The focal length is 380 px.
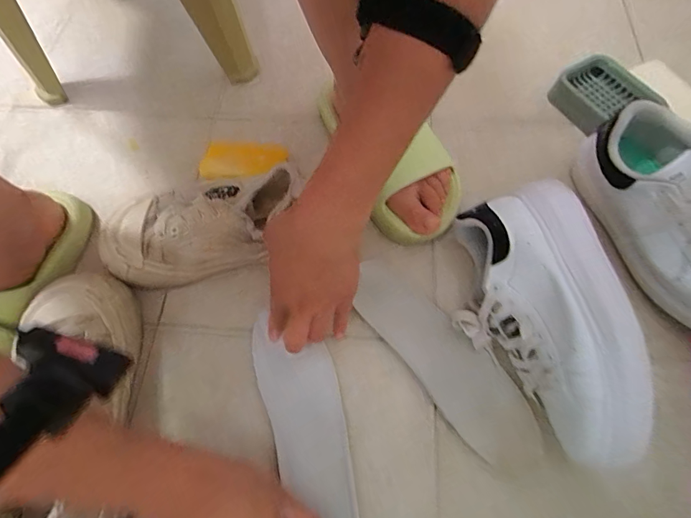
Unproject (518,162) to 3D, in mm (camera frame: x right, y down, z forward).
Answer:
(221, -122, 485)

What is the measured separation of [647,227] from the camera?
1.225ft

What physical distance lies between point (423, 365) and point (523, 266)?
134 millimetres

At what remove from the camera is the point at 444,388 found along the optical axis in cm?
37.0

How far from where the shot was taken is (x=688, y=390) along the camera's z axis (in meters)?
0.37

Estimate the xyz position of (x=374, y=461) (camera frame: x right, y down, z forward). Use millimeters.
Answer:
(27, 189, 355)

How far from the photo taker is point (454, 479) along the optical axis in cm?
34.6

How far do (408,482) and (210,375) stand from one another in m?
0.22

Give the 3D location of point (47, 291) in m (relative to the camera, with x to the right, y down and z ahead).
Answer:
(-0.290, 0.032, 0.371)

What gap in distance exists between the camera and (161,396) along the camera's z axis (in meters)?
0.38

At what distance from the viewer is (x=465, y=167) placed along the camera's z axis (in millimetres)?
487

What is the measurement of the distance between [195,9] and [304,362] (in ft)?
1.42

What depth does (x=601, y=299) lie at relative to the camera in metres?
0.31

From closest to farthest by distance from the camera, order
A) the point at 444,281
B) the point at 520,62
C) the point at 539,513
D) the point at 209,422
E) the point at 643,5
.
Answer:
the point at 539,513, the point at 209,422, the point at 444,281, the point at 520,62, the point at 643,5

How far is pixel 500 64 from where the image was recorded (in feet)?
1.78

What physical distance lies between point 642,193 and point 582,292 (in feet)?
0.46

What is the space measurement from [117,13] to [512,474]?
83.1 centimetres

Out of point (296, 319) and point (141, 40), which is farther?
point (141, 40)

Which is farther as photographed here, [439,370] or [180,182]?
[180,182]

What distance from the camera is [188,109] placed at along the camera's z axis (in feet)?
1.78

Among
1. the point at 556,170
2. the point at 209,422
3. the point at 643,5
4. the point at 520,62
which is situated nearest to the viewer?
the point at 209,422

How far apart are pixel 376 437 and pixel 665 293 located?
1.065 feet

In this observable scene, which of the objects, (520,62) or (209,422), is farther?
(520,62)
